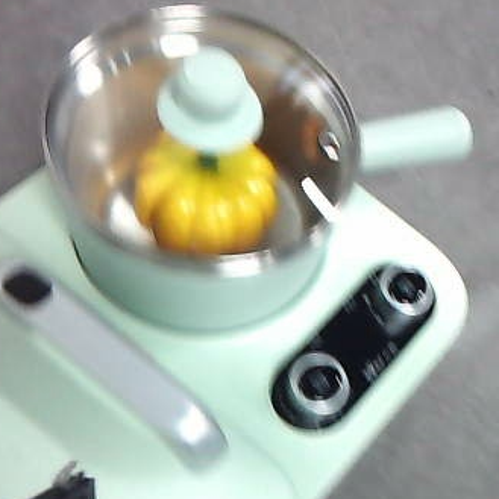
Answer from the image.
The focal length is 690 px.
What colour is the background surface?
Plain grey
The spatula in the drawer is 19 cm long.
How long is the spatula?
19 cm
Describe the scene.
A mint green pot with a clear lid sits on a matching appliance, with a yellow pumpkin-like object visible inside. The appliance has two round knobs on a black panel, and a silver-grey bar is at the left. The image is somewhat blurry, with a grey surface in the background.
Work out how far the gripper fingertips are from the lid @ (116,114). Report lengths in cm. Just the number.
30.6
